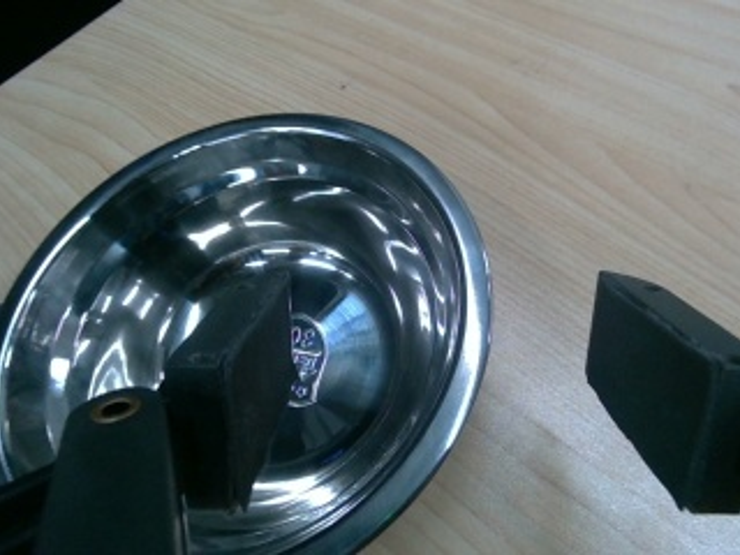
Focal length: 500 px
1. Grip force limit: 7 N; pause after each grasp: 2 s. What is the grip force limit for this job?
The grip force limit is 7 N.
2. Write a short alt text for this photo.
A shiny metal bowl sits on a wood-grain surface between two dark gripper fingers.
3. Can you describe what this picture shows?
A gripper with two black fingers is over a light wood-grain surface, with one finger above a round, reflective metal bowl.
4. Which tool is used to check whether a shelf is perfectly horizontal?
A spirit level
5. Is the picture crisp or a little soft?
A little soft
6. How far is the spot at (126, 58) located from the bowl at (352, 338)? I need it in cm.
22.6
